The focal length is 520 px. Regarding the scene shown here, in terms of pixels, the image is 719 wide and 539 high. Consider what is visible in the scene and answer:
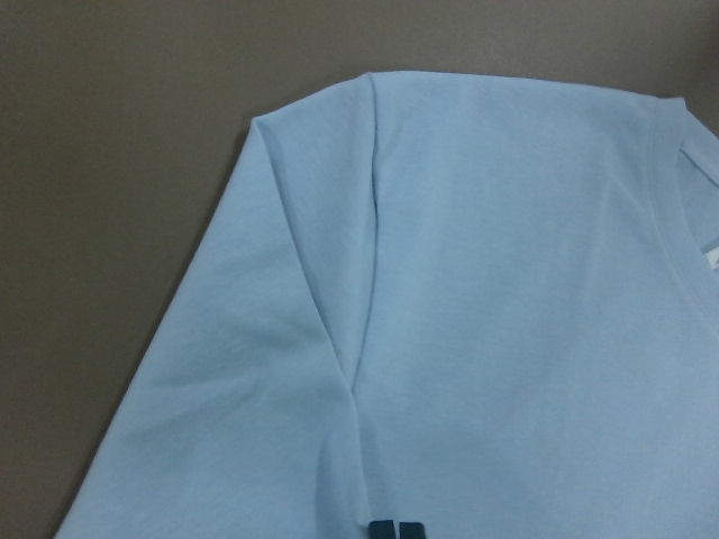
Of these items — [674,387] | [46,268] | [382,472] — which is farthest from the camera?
[674,387]

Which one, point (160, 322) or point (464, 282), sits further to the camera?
point (464, 282)

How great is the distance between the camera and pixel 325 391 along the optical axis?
18.2 centimetres

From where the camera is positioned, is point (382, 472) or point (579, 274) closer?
point (382, 472)

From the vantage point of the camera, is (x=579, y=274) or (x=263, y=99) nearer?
(x=263, y=99)

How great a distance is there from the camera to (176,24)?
189 mm

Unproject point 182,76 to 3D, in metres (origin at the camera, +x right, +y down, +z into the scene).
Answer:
(-0.064, -0.070, 0.187)

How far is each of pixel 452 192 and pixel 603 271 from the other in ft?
0.258

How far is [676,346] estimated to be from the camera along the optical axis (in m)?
0.236

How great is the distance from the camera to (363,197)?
0.659ft

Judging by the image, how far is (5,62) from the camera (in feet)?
0.558

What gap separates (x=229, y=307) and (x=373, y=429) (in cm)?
6.8

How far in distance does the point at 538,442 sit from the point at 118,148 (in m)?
0.191

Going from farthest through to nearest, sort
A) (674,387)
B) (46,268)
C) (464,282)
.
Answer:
(674,387) → (464,282) → (46,268)

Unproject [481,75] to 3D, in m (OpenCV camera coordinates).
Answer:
(0.052, -0.085, 0.226)

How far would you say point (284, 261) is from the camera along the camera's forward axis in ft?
0.616

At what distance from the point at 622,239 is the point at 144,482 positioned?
21.5 cm

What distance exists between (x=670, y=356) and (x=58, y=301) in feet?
0.808

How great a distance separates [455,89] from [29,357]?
0.186 meters

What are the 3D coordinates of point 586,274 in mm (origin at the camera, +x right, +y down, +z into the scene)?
(98, 1, 227)

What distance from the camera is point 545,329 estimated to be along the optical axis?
0.217m

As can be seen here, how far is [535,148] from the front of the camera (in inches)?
8.99

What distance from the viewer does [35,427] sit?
0.519 feet
